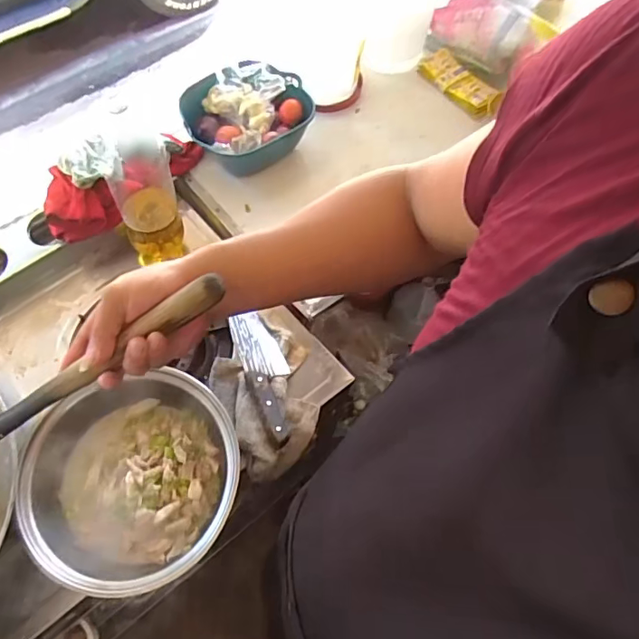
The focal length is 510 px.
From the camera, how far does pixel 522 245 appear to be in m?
0.252

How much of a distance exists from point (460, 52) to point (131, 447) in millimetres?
994

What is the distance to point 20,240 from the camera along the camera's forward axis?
828 mm

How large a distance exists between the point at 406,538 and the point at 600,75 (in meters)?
0.249

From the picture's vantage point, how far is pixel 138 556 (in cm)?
62.2

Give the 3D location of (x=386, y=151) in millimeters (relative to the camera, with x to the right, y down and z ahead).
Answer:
(123, -322, 1007)

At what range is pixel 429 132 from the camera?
1018 millimetres

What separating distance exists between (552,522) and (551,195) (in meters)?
0.145

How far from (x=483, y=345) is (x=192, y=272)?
0.952ft

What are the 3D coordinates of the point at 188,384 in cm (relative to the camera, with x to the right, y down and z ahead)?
(-17.7, 8.7, 66.1)

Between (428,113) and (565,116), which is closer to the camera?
(565,116)

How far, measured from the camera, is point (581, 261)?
0.215 meters

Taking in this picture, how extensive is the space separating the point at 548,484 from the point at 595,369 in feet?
0.180

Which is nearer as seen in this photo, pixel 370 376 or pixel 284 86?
pixel 284 86

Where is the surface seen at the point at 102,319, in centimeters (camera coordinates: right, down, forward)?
(-19.5, 0.0, 43.7)

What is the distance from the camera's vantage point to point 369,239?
49.3cm

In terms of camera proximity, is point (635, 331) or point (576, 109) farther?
point (576, 109)

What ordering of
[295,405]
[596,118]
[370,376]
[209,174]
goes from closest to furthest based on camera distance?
[596,118]
[295,405]
[209,174]
[370,376]

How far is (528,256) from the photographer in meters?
0.247

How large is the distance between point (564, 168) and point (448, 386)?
11.5 cm

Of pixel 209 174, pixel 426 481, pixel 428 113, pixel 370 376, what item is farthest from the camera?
pixel 370 376

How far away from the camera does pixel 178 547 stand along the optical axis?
630 mm

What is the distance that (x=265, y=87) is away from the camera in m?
0.907
